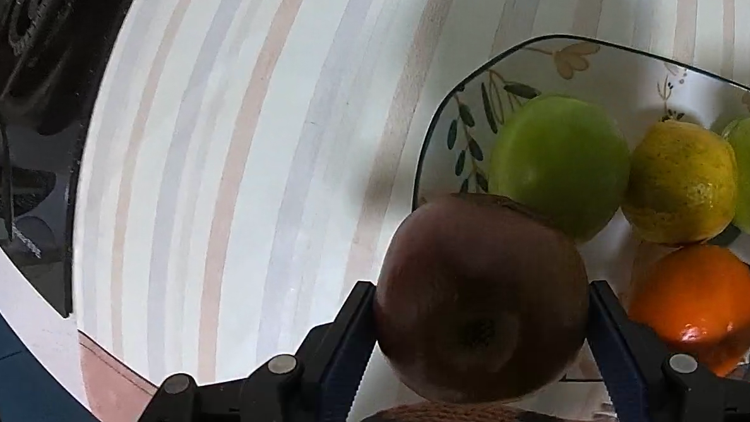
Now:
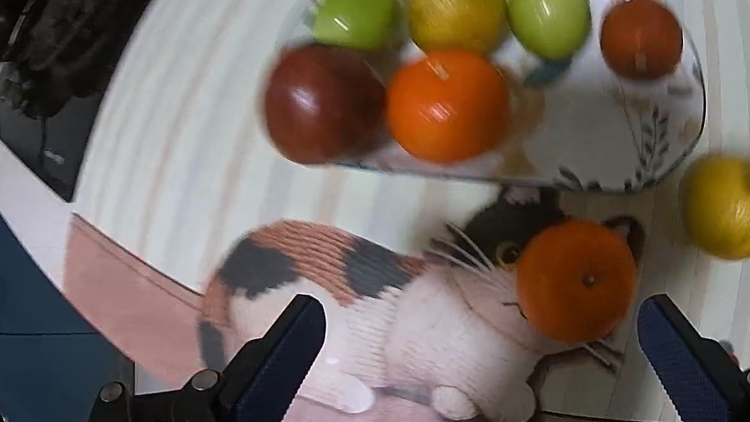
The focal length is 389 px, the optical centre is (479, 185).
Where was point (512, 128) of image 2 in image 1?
hidden
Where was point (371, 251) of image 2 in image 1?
[539, 421]
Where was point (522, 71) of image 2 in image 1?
hidden
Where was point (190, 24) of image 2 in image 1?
[196, 69]
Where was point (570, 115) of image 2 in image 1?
hidden
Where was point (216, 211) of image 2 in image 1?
hidden
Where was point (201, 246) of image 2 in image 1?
hidden
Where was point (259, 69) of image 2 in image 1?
[348, 182]
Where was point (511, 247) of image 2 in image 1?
hidden
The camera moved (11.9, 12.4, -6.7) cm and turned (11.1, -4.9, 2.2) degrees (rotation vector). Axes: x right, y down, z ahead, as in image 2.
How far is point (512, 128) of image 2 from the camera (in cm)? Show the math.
In image 1: hidden, so can't triangulate
Estimated depth ~ 22.9 cm
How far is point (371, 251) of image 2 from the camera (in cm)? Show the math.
In image 1: (539, 421)
Lens distortion: too large to triangulate
Estimated depth ~ 22.1 cm
